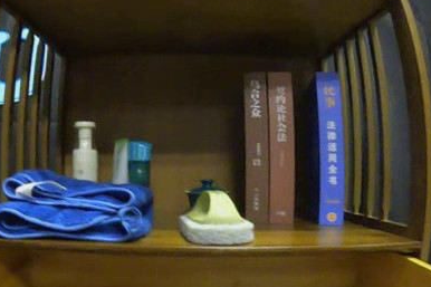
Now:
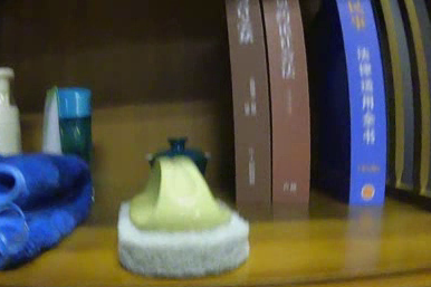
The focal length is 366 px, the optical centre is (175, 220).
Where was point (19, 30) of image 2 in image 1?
[90, 86]
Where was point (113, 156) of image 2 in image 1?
[157, 189]
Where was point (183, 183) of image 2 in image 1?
[222, 204]
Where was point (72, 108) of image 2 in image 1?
[137, 155]
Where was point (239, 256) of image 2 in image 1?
[250, 239]
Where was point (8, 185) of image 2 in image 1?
[123, 199]
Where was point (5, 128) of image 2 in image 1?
[89, 165]
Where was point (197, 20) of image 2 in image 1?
[222, 91]
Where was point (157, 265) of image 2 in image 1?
[210, 238]
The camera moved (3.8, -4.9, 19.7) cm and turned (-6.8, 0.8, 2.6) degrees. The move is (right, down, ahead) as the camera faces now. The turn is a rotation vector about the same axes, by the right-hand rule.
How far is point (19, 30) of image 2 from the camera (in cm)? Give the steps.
Same point in image 1: (90, 86)
Lens distortion: too large to triangulate
Estimated depth ≈ 45.4 cm
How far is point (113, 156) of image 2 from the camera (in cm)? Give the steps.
Same point in image 1: (157, 189)
Lens distortion: too large to triangulate
Estimated depth ≈ 51.2 cm
